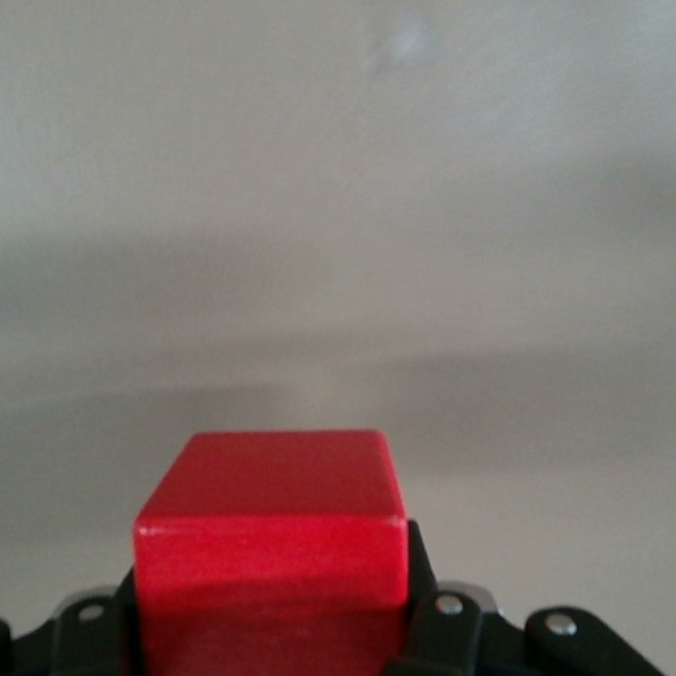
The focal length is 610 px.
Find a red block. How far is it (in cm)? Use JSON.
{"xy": [271, 533], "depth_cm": 10.9}
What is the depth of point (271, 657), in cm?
11.2
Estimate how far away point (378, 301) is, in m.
0.232
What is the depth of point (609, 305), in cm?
23.7
